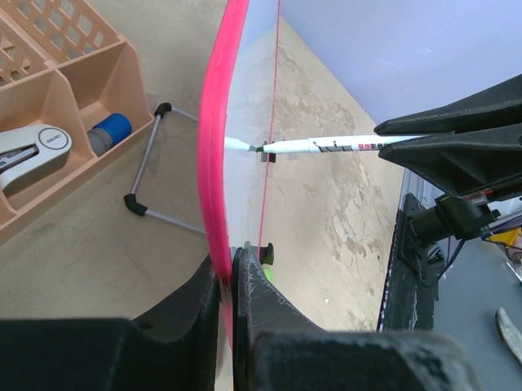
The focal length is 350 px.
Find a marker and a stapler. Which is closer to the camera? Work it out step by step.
Marker: pixel (340, 142), depth: about 22.5 cm
Stapler: pixel (25, 152), depth: about 25.5 cm
Depths: 22.5 < 25.5
Closer: marker
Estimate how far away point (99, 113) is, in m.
0.37
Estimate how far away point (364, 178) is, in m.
0.68
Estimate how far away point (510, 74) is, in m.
0.71
